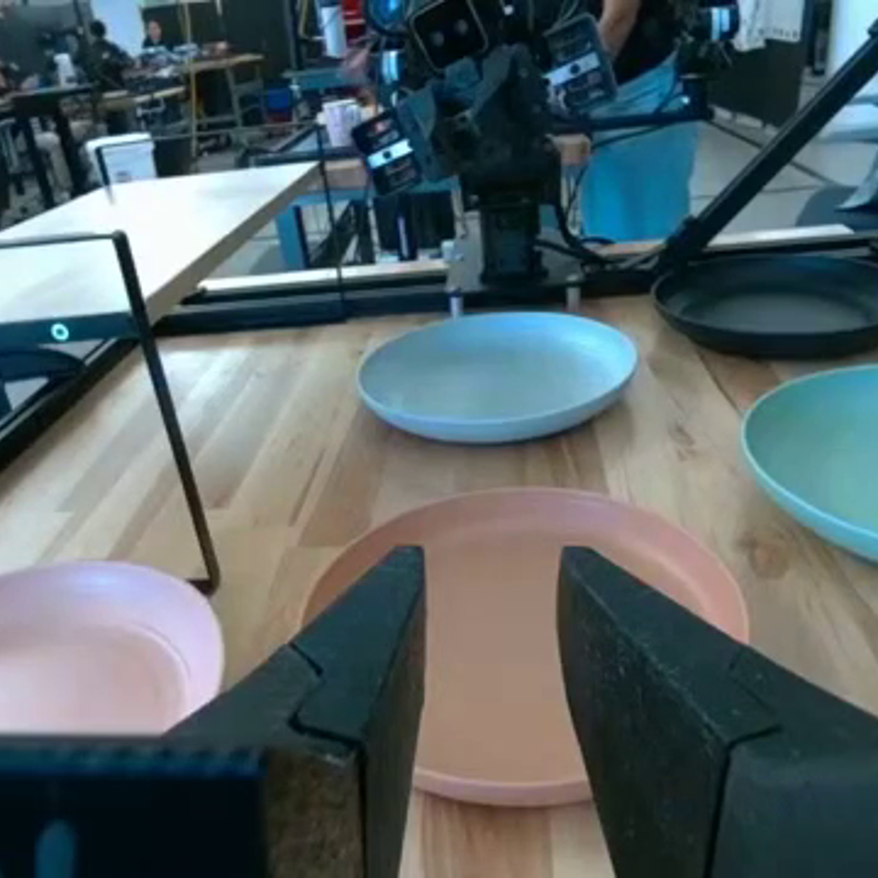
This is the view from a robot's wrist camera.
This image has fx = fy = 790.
How far should I advance the hand so its fingertips are level with the pink plate at (64, 647)?
A. 35.6 cm
B. 22.4 cm
Answer: B
How far must the jaws travel forward to reach the level of the terracotta plate at (498, 757)?
A. 14.0 cm
B. 30.1 cm
Answer: A
Which way is the pink plate at (64, 647) from the gripper, left or right?
A. left
B. right
Answer: A
